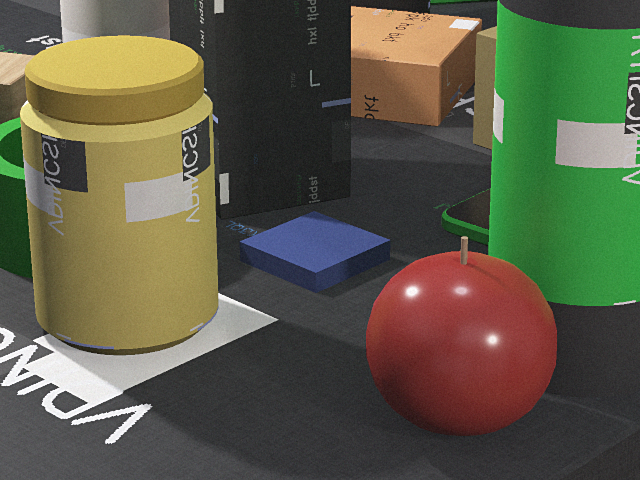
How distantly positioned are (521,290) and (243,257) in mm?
197

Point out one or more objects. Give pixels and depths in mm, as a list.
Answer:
- tile (315,251): 797 mm

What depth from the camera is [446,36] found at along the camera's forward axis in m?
1.001

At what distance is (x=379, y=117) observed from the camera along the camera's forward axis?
97.9 cm

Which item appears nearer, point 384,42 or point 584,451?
point 584,451

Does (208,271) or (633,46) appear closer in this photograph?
(633,46)

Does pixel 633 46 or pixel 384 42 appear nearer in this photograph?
pixel 633 46

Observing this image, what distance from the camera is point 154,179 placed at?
2.276ft

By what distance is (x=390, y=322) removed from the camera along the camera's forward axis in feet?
2.112

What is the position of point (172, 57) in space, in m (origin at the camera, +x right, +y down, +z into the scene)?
(-0.060, -0.074, 0.714)

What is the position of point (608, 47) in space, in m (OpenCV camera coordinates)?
(0.103, -0.069, 0.635)

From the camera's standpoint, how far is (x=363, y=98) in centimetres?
97.8

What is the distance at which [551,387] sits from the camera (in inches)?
27.37

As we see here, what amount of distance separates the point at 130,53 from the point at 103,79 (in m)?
0.033

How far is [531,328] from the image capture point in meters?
0.639

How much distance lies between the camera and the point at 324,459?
652mm

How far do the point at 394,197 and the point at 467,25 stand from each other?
18.1cm

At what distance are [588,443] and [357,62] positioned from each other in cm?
36.3
